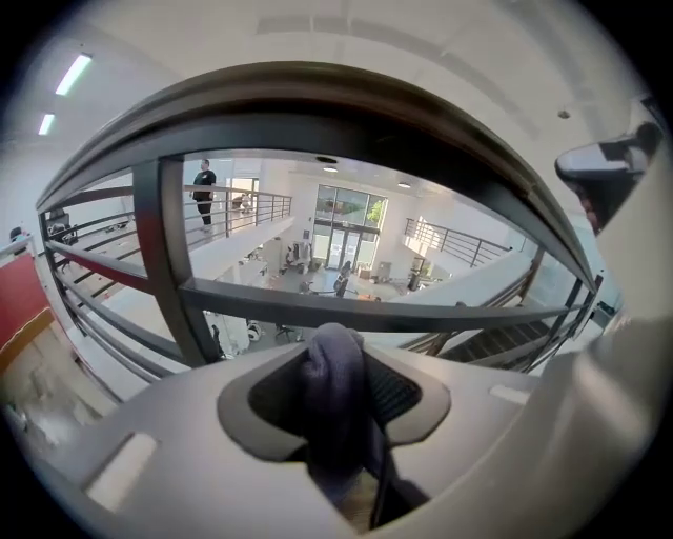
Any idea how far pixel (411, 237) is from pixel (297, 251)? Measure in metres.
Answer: Looks like 5.201 metres.
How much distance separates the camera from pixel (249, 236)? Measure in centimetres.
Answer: Approximately 284.5 centimetres.
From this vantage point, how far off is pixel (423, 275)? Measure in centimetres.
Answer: The depth is 805.8 centimetres.
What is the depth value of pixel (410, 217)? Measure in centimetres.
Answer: It's roughly 698.2 centimetres from the lens.
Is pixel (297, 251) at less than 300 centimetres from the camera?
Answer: No.
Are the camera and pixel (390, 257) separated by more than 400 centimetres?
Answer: Yes.
